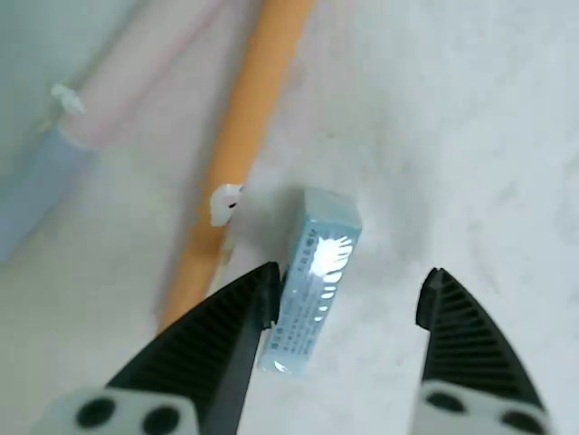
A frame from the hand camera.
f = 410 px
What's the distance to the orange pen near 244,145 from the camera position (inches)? 4.6 inches
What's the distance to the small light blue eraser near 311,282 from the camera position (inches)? 5.0 inches
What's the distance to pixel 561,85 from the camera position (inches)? 4.5 inches
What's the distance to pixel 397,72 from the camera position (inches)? 4.4 inches
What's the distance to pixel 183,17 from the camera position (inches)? 4.2 inches
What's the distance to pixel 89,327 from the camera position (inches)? 6.2 inches
